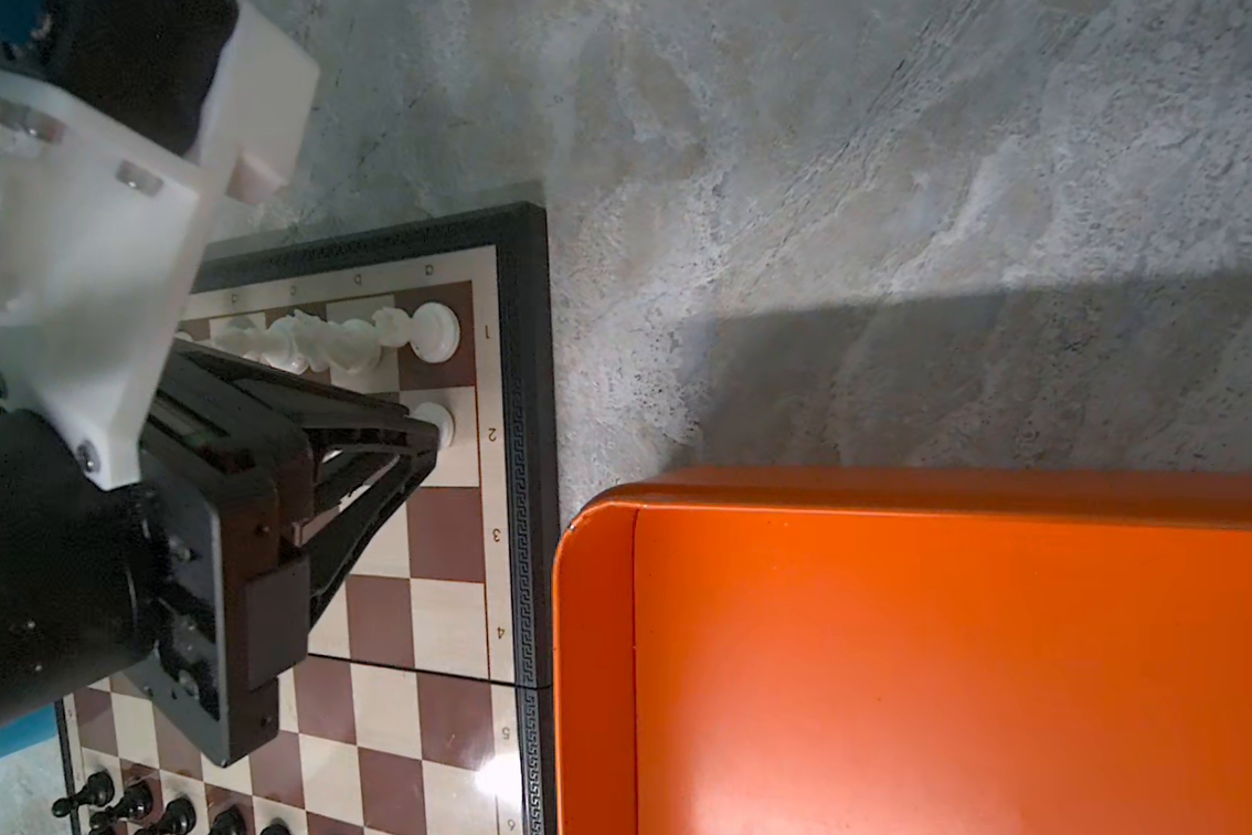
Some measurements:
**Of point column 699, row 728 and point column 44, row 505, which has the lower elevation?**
Point column 699, row 728.

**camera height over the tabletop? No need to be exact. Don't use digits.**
Twenty-two centimetres.

